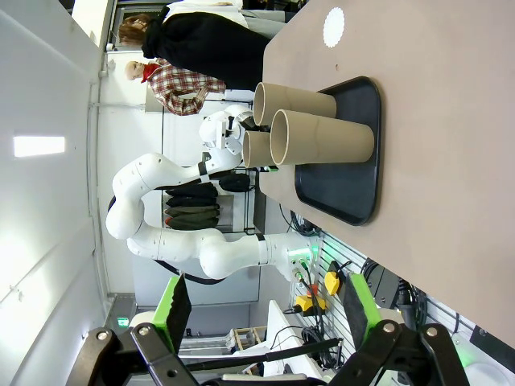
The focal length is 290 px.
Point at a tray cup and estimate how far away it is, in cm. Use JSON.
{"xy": [256, 141], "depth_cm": 63.5}
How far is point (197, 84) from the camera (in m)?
2.16
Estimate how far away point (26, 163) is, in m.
2.06
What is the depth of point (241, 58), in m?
1.75
